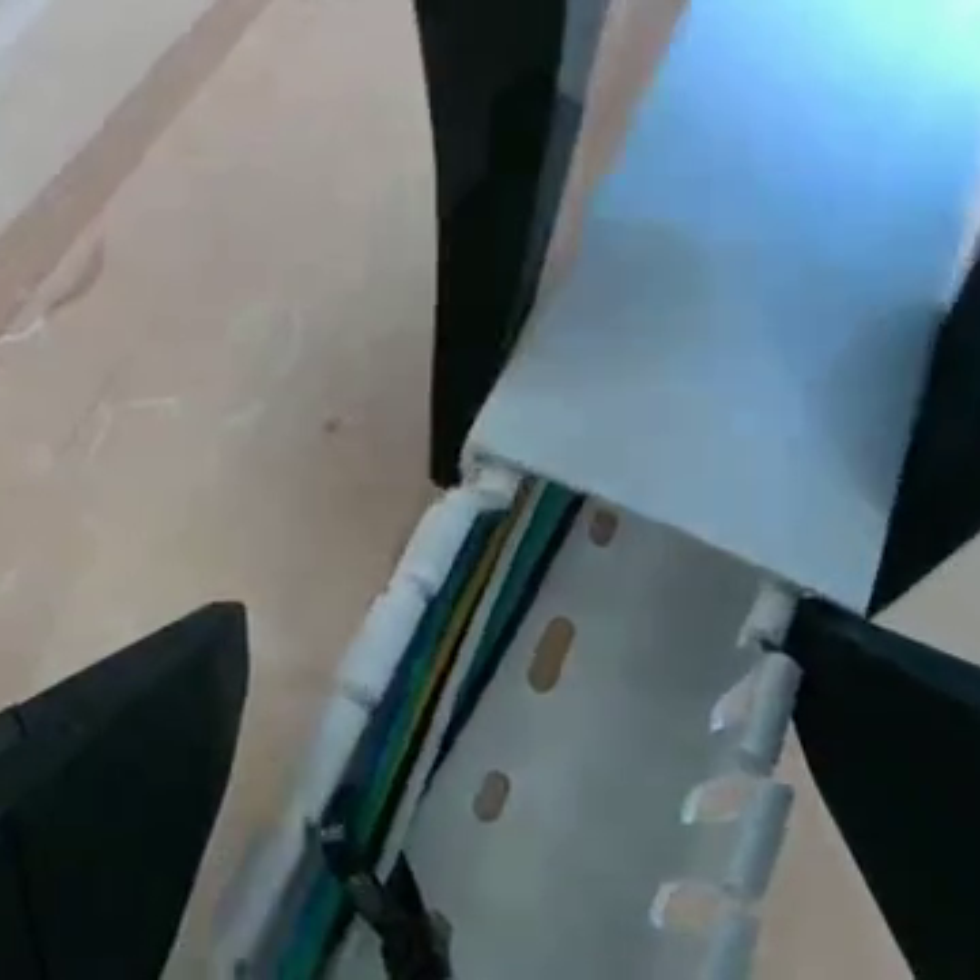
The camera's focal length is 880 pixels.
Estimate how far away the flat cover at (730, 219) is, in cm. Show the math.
Real span ≈ 4.7 cm
Edges: (611, 168), (944, 311)
Apparent span = √((944 - 611)² + (311 - 168)²) = 362 px
Depth = focal length × real span / apparent span = 880 × 4.7 / 362 = 11.4 cm
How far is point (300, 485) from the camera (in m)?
0.156
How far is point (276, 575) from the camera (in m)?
0.149
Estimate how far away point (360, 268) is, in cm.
17.6
